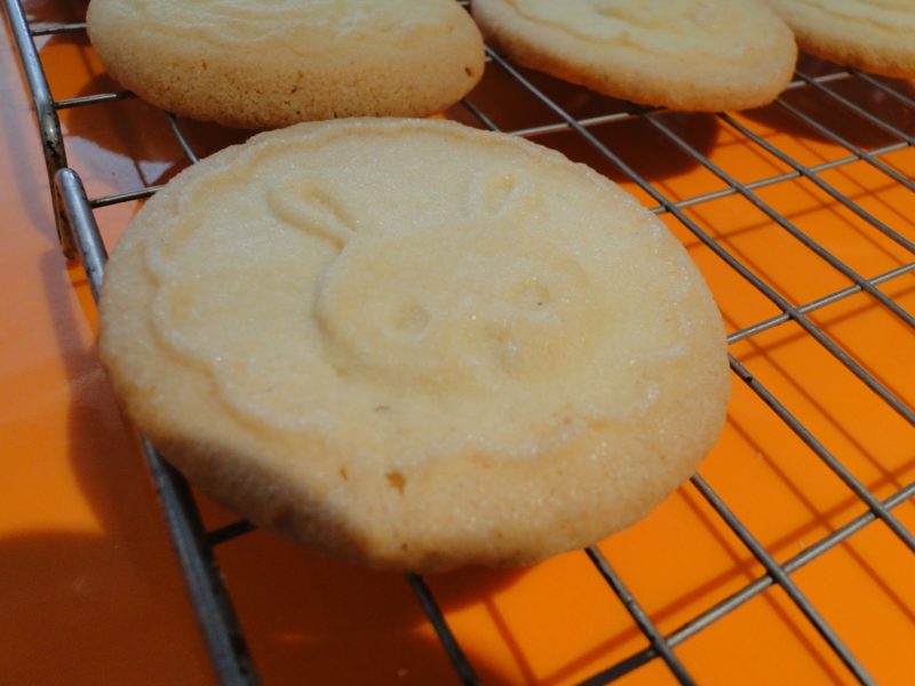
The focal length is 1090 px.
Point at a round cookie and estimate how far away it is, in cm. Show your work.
Pixel: (415, 343)
Opposite edges: (104, 293), (726, 393)
Span in pixels = √((726 − 104)² + (393 − 293)²) = 630 px
Actual span ≈ 6.9 cm
Depth = focal length × actual span / span in pixels = 1090 × 6.9 / 630 = 11.9 cm
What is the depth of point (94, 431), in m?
0.14
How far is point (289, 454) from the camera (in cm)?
10.9
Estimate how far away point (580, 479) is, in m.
0.11
